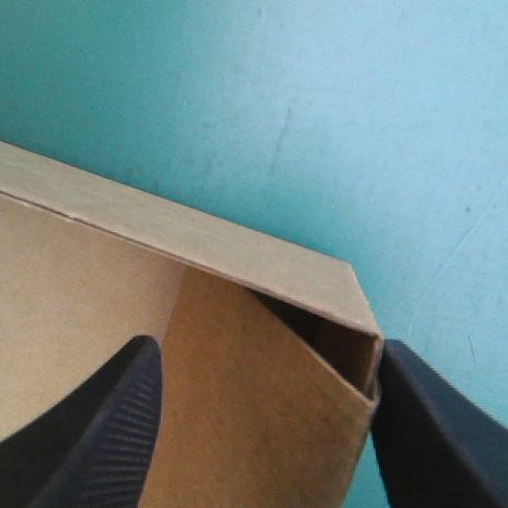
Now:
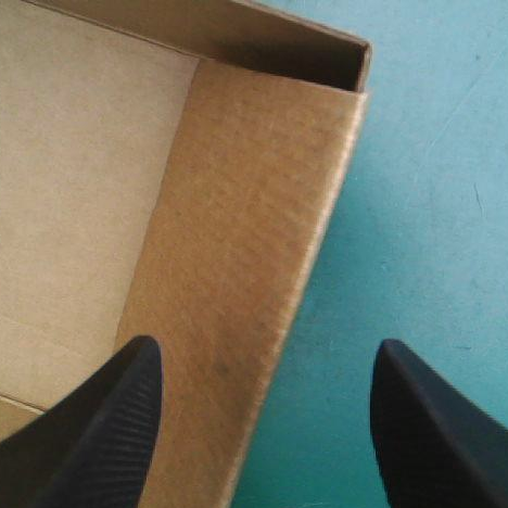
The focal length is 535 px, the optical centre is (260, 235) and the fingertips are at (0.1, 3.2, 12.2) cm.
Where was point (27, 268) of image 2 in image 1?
[9, 425]
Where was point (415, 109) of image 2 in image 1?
[406, 259]
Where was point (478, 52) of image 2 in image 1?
[468, 205]
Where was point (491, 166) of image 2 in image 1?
[484, 318]
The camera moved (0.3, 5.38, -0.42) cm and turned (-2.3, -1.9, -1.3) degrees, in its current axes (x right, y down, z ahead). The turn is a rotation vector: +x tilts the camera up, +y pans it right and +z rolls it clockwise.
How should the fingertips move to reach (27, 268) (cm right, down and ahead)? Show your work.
Same point in image 1: (9, 425)
Lens distortion: small
With the camera's turn undone = (9, 425) rotated by (2.3, 1.9, 1.3) degrees = (30, 393)
Shift in y = 393 - 268 = 125 px
Pixels from centre = 393 - 235 = 158 px
Depth = (focal length * move down - pixels from centre * move ahead) / shift = (535 * 5.38 - 158 * (-0.42)) / 125 = (2878.3 - (-66.36)) / 125 = 2944.66 / 125 = 23.6 cm
Right of the camera = (x - centre x) * depth / focal length = (27 - 260) * 23.6 / 535 = -10.3 cm
Down from the camera = (y - centre y) * depth / focal length = (268 - 235) * 23.6 / 535 = 1.5 cm
Offset = (right, down, depth) - fingertips = (-10.3, 1.5, 23.6) - (0.1, 3.2, 12.2) = (-10.4, -1.7, 11.4) cm
Between the fingers? no
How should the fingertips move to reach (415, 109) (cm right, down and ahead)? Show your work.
Same point in image 1: (406, 259)
Lens distortion: small
With the camera's turn undone = (406, 259) rotated by (2.3, 1.9, 1.3) degrees = (425, 241)
Shift in y = 241 - 109 = 132 px
Pixels from centre = 241 - 235 = 6 px
Depth = (focal length * move down - pixels from centre * move ahead) / shift = (535 * 5.38 - 6 * (-0.42)) / 132 = (2878.3 - (-2.52)) / 132 = 2880.82 / 132 = 21.8 cm
Right of the camera = (x - centre x) * depth / focal length = (415 - 260) * 21.8 / 535 = 6.3 cm
Down from the camera = (y - centre y) * depth / focal length = (109 - 235) * 21.8 / 535 = -5.1 cm
Offset = (right, down, depth) - fingertips = (6.3, -5.1, 21.8) - (0.1, 3.2, 12.2) = (6.2, -8.3, 9.6) cm
Between the fingers? no
